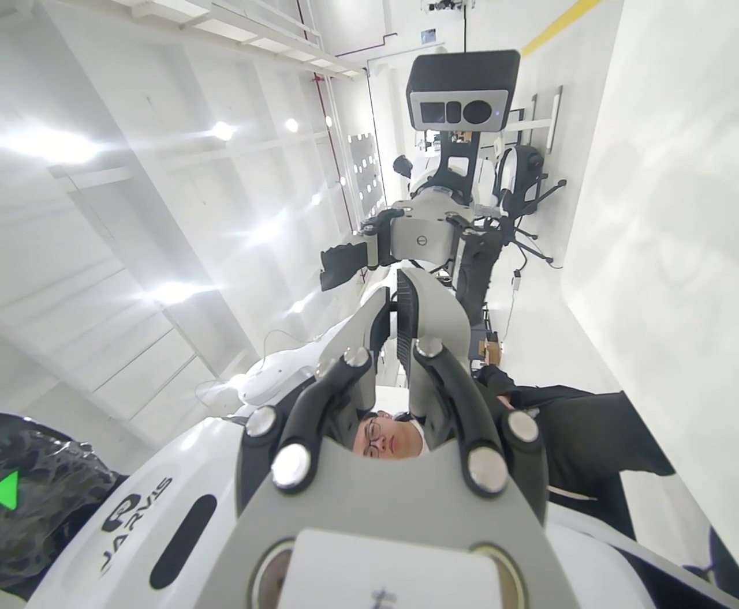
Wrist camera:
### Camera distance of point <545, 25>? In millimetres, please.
Close to 2365 mm.

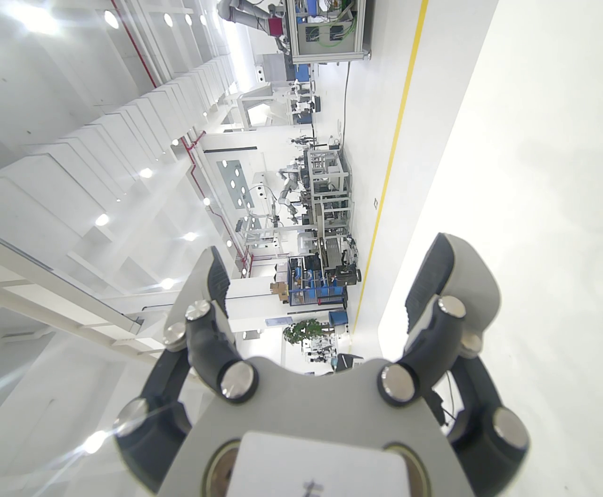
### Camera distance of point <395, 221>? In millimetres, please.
Close to 2283 mm.

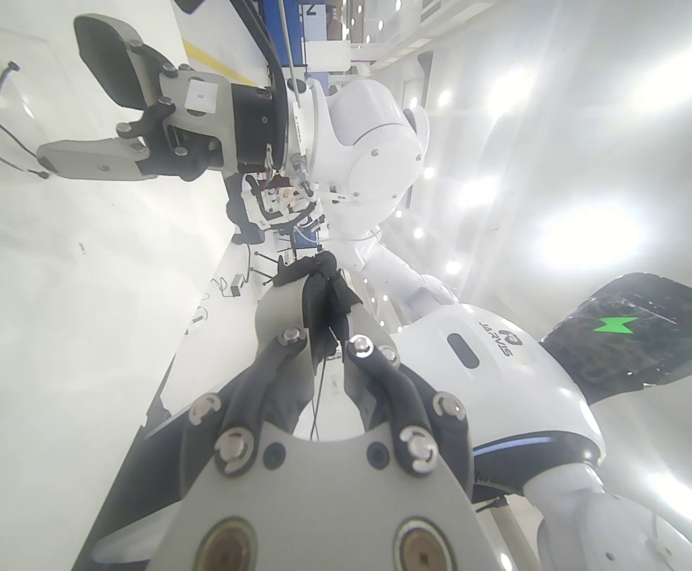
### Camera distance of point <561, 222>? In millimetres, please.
Close to 3263 mm.

